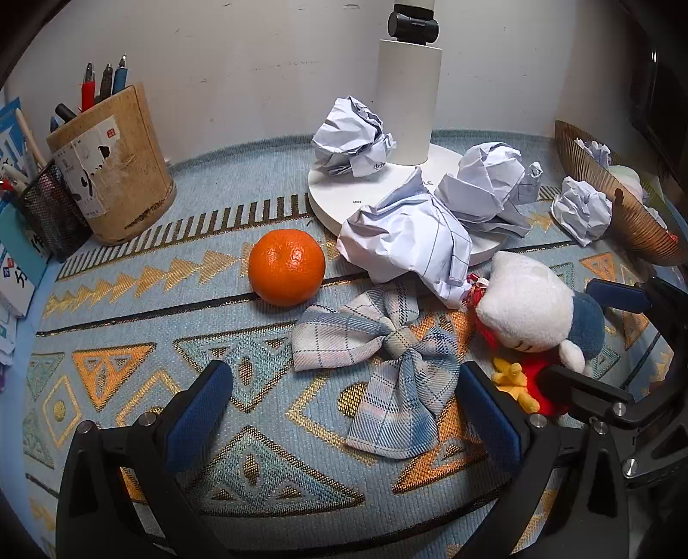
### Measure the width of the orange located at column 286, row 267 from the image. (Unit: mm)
about 49 mm

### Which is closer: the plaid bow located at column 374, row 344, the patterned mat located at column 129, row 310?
the plaid bow

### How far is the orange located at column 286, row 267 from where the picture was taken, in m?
about 0.152 m

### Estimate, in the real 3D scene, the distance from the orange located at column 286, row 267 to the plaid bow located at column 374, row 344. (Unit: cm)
about 6.7 cm

